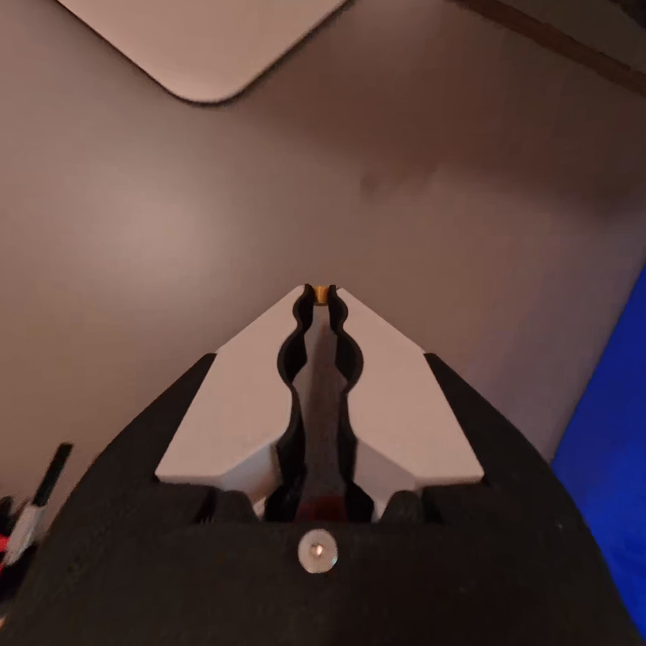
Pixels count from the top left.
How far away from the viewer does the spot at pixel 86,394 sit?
~15.6 cm
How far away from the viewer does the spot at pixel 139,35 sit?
~19.3 cm
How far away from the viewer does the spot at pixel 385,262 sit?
~18.4 cm
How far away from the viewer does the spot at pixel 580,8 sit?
~23.4 cm
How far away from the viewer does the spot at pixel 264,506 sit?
~15.1 cm
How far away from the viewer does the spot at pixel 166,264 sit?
~17.2 cm
